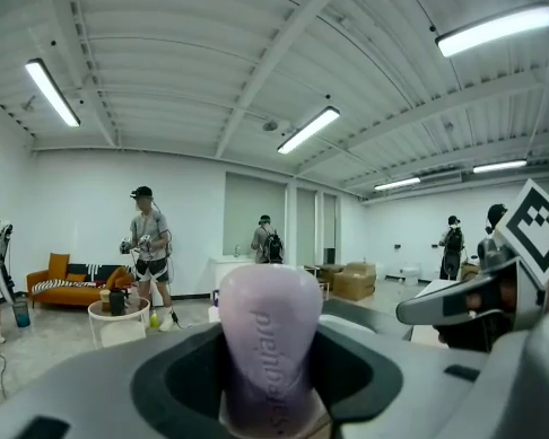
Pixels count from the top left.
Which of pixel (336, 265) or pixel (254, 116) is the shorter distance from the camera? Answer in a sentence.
Pixel (254, 116) is nearer.

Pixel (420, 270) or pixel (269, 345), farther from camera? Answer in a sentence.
I'd go with pixel (420, 270).

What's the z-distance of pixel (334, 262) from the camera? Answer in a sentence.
Its depth is about 4.59 m.

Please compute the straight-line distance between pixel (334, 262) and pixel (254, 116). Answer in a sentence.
I'd say 4.07 m.

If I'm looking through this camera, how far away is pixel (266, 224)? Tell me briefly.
2.81 m, roughly.

